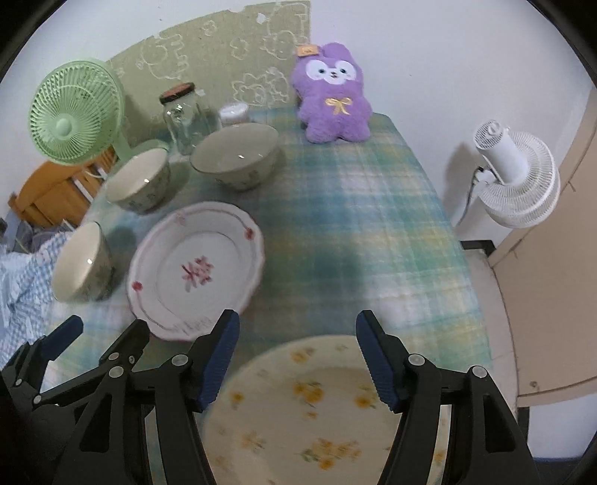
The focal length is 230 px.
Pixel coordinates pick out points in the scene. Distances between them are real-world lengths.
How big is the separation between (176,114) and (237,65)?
0.590ft

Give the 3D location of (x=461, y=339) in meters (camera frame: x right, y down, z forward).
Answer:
(0.184, 0.093, 0.196)

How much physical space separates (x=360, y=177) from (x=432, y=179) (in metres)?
0.486

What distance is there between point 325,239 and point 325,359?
149 millimetres

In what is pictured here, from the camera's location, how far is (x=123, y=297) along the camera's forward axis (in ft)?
0.817

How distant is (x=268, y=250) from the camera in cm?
27.1

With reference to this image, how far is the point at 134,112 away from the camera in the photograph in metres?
0.390

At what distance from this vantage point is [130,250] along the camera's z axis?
0.289 metres

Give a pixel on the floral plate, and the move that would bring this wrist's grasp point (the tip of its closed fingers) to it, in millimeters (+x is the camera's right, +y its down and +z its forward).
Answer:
(317, 403), offset (16, 84, 31)

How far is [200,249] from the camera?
0.887 feet

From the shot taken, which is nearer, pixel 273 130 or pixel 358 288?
pixel 358 288

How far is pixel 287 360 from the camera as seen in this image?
6.56 inches

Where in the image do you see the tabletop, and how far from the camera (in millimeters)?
[366, 209], 294 millimeters

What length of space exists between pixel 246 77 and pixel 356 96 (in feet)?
0.801

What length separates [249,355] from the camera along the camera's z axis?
211mm

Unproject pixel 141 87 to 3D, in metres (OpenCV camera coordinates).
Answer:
(-0.370, -0.401, 0.338)

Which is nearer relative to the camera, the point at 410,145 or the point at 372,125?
the point at 372,125

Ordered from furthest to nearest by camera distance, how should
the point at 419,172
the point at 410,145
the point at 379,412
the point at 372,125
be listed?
the point at 410,145 → the point at 372,125 → the point at 419,172 → the point at 379,412

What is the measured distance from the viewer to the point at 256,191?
325 mm
